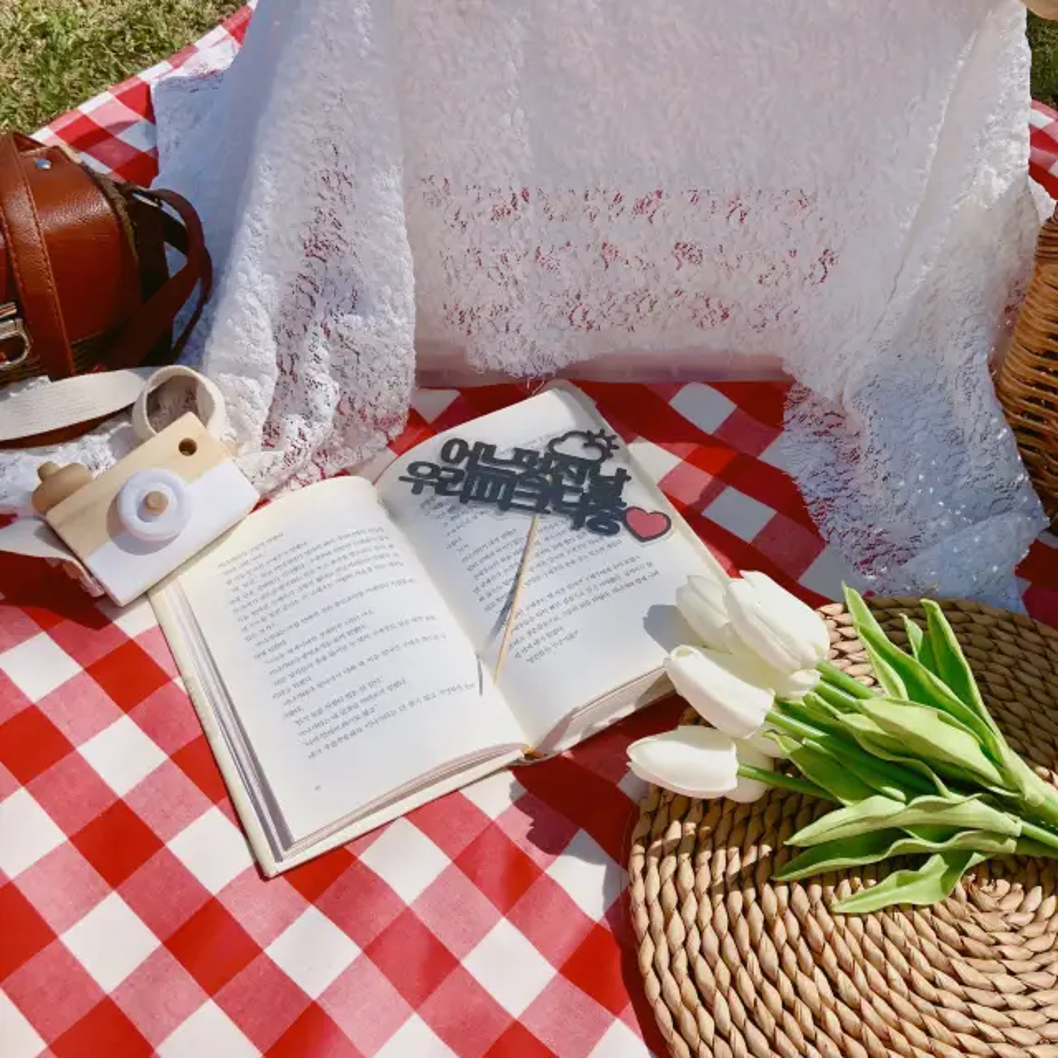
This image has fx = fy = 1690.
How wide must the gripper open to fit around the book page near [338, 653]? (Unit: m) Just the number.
0.155
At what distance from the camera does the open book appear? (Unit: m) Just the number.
0.853
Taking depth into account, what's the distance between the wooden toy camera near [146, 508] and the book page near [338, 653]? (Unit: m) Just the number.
0.126
